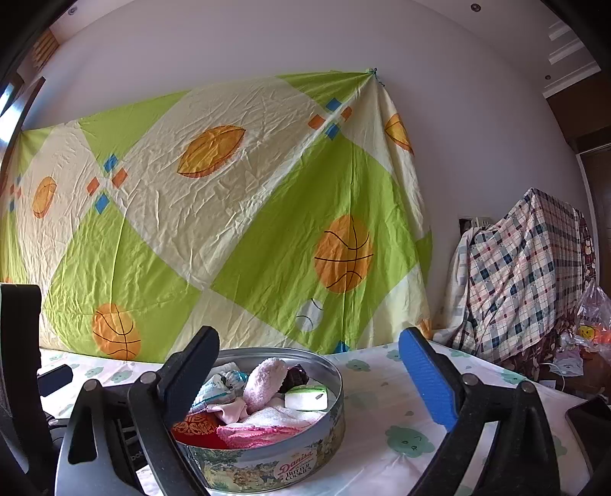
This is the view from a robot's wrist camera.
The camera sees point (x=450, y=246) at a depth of 57.8 centimeters.
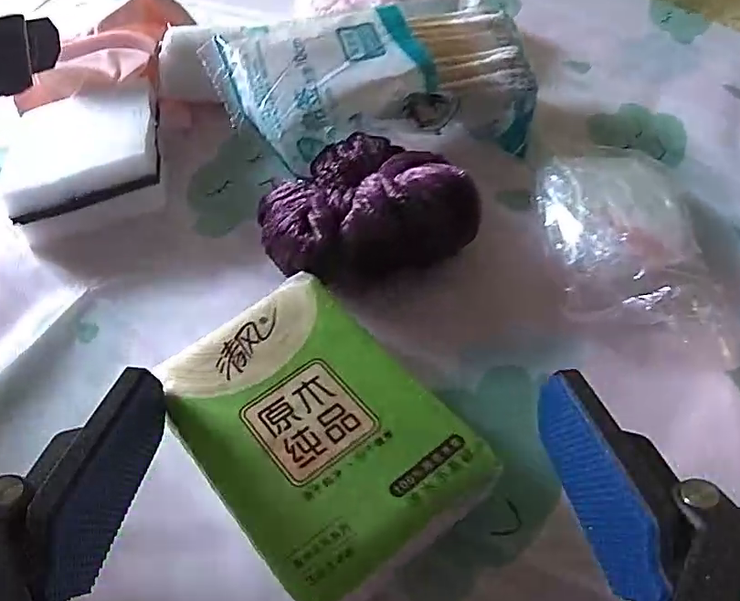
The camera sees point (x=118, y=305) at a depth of 16.4 centimeters.
